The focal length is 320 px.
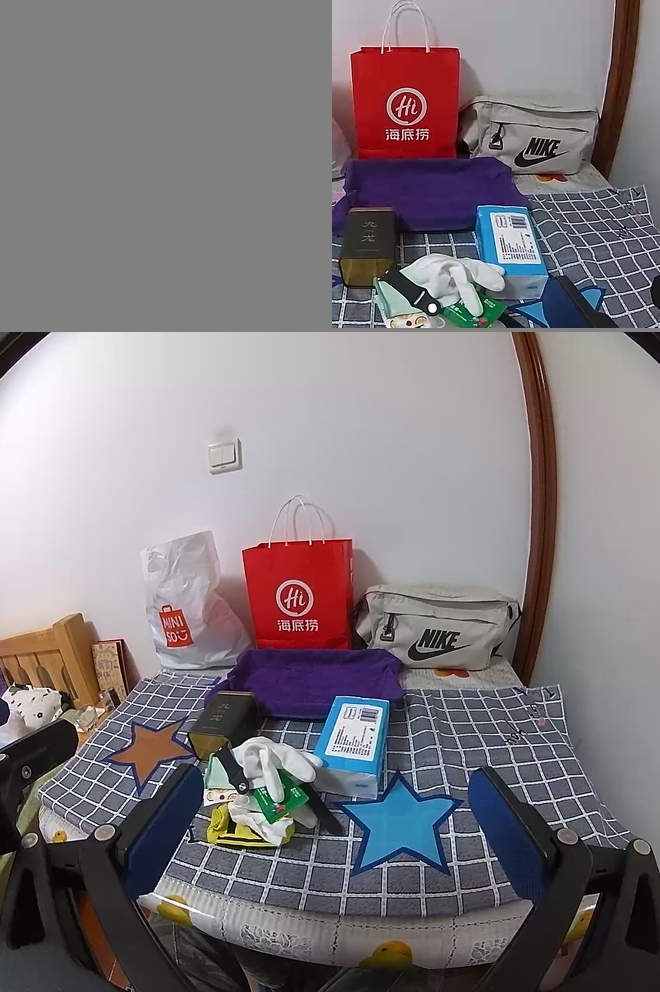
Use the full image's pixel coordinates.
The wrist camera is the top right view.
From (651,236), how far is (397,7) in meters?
0.754

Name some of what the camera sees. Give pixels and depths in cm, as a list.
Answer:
- black strap [412, 293]: 36.1 cm
- purple cloth tray [430, 189]: 65.4 cm
- Nike pouch [534, 136]: 74.9 cm
- green packet [474, 314]: 34.4 cm
- dark tin [369, 246]: 39.7 cm
- blue tissue box [511, 248]: 45.2 cm

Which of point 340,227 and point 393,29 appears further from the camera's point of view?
point 393,29

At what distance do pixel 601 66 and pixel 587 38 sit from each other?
97mm

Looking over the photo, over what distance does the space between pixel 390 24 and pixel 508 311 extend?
646mm

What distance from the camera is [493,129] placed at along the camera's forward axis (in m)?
0.742

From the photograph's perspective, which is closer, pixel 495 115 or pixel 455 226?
pixel 455 226

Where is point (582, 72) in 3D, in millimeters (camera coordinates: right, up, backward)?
(262, 262, -884)

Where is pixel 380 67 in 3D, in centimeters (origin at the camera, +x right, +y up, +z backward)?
(-22.6, 20.0, -59.9)

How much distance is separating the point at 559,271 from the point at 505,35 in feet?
1.864

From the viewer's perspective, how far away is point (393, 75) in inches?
24.19

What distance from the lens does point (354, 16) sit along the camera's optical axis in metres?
0.631

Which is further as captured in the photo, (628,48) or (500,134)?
(628,48)

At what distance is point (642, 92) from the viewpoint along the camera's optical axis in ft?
2.736

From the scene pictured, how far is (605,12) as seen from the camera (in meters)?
0.821

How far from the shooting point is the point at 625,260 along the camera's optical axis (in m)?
0.547

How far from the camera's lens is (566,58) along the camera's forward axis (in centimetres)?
84.8

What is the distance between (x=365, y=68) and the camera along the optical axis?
1.939ft
